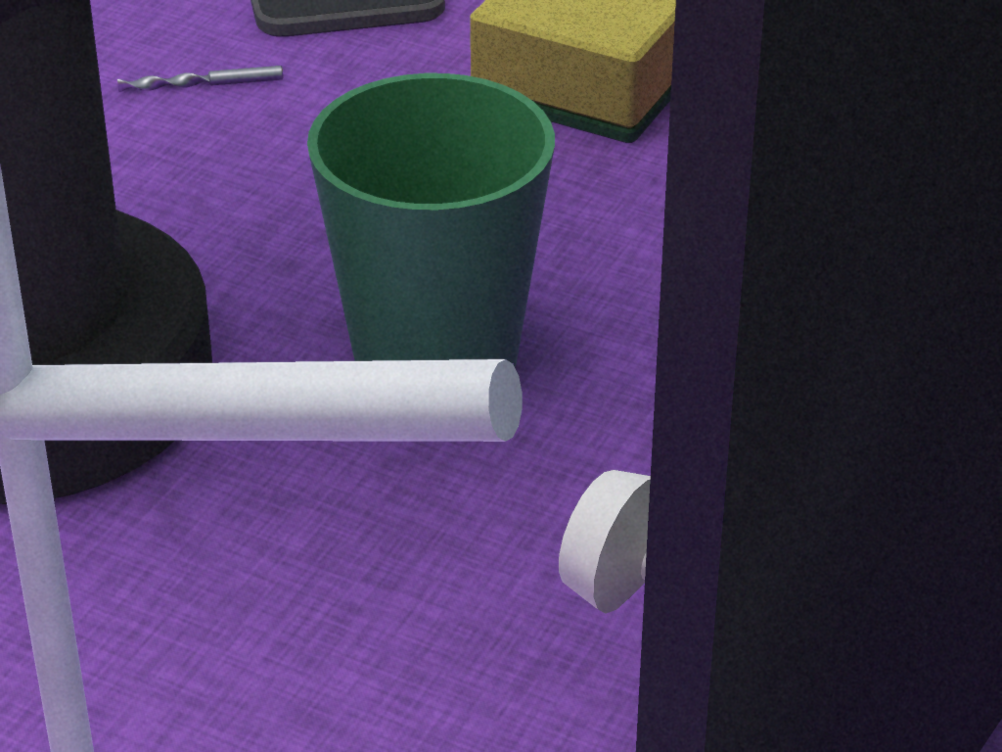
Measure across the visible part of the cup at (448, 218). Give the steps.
True span ≈ 6.6 cm
Opposite edges: (322, 214), (540, 222)
Apparent span = √((540 − 322)² + (222 − 214)²) = 218 px
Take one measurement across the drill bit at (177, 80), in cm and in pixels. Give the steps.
True span ≈ 6.1 cm
Opposite edges: (118, 85), (281, 72)
Apparent span = √((281 − 118)² + (85 − 72)²) = 164 px
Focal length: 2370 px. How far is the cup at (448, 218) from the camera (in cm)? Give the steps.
Depth = focal length × true span ÷ apparent span = 2370 × 6.6 ÷ 218 = 71.8 cm
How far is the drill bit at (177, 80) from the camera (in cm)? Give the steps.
Depth = focal length × true span ÷ apparent span = 2370 × 6.1 ÷ 164 = 88.2 cm
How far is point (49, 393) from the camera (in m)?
0.409
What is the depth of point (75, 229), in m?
0.689
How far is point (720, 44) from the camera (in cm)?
33.7
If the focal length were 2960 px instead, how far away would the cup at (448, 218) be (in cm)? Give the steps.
Depth = focal length × true span ÷ apparent span = 2960 × 6.6 ÷ 218 = 89.6 cm
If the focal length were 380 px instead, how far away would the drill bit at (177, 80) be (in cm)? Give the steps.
Depth = focal length × true span ÷ apparent span = 380 × 6.1 ÷ 164 = 14.1 cm
